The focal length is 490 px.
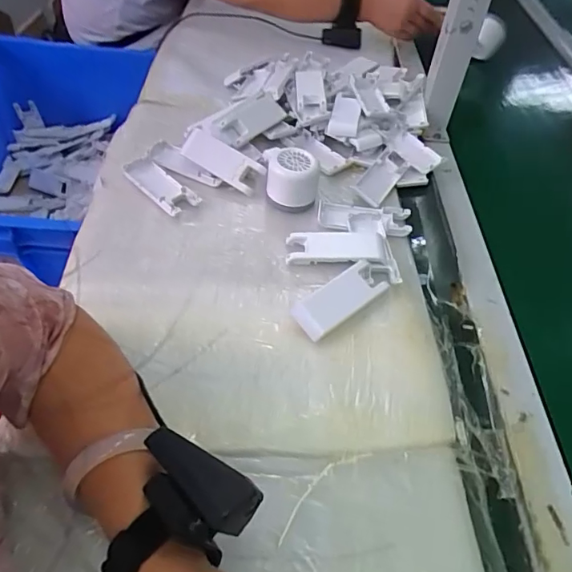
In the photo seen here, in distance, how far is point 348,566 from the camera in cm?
33.4

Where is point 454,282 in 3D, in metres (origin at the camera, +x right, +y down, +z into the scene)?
(0.176, -0.004, 0.515)

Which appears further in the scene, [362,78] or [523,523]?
[362,78]

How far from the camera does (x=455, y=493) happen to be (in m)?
0.369

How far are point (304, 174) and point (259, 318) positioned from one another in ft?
0.590

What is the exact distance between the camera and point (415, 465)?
1.237 ft

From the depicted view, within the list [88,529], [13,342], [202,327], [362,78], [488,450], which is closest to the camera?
[13,342]

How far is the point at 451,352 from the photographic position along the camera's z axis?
1.520 feet

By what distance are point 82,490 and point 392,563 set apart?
0.210 meters

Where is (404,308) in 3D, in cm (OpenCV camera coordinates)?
(11.5, 2.2, 47.7)

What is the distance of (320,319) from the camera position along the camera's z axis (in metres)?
0.452

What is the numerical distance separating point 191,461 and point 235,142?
44.4 cm

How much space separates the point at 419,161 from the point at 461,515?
0.424m

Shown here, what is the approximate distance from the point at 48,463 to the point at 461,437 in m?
0.316

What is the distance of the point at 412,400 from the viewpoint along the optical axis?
0.411 meters

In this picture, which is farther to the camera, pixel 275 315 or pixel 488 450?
pixel 275 315

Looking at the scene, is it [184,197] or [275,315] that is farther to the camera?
[184,197]

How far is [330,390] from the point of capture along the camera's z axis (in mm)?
409

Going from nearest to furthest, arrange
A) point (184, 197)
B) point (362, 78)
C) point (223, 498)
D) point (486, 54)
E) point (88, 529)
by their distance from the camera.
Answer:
point (223, 498)
point (88, 529)
point (184, 197)
point (362, 78)
point (486, 54)

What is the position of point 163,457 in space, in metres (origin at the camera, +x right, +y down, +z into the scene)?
(-0.069, 0.097, 0.278)

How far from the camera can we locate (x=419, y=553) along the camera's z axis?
34.0cm

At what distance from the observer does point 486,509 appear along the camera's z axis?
368 millimetres

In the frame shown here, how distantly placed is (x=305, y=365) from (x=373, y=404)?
6.5cm
